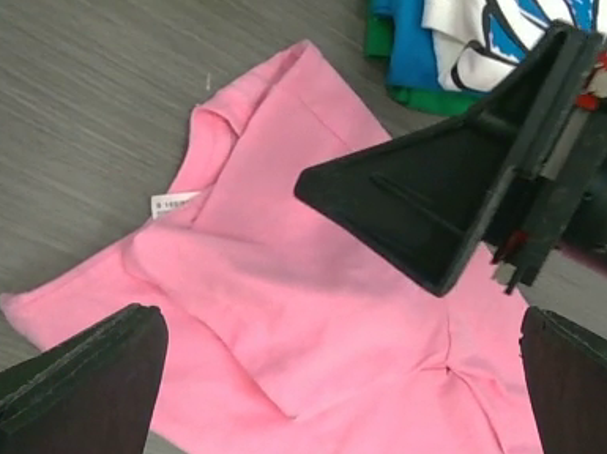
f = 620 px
> Fingertips to the pink cloth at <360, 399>: how far (millimeters)?
260 mm
> After going 400 mm forward, am I still short of the white label at <167, 202>?
No
> How much left-right adjustment before the fingers are lined up with the white label at <167, 202> (millimeters)?
103 mm left
